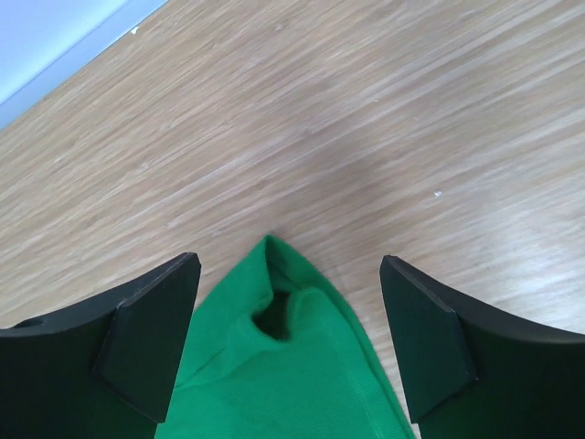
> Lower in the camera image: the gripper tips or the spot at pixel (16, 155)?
the gripper tips
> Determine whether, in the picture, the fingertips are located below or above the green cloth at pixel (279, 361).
above
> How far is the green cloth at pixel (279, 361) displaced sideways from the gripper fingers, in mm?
7 millimeters left
